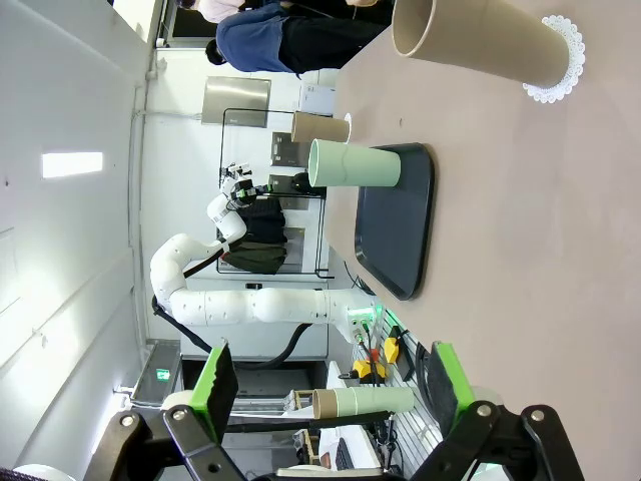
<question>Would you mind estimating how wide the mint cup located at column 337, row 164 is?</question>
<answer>2.8 inches</answer>
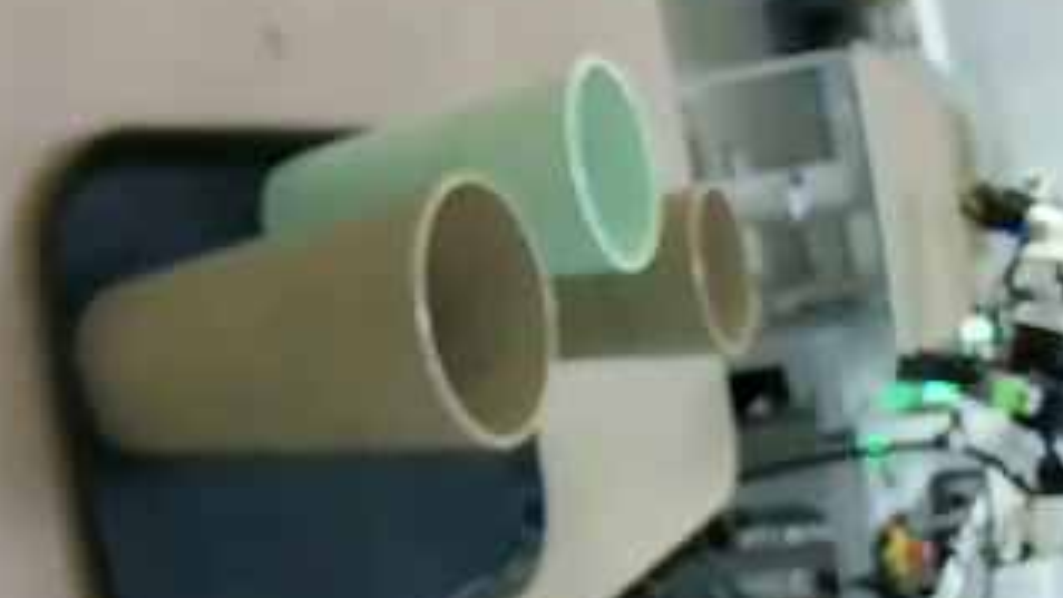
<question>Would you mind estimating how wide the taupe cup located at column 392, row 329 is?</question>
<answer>2.8 inches</answer>
